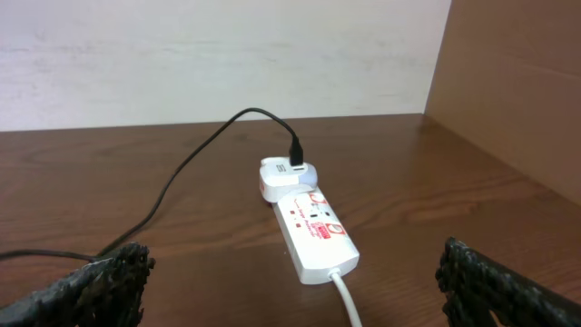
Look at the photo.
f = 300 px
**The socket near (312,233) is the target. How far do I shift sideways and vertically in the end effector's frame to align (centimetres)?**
2.4 centimetres right / 11.7 centimetres down.

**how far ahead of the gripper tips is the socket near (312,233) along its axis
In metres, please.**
Roughly 0.168 metres.

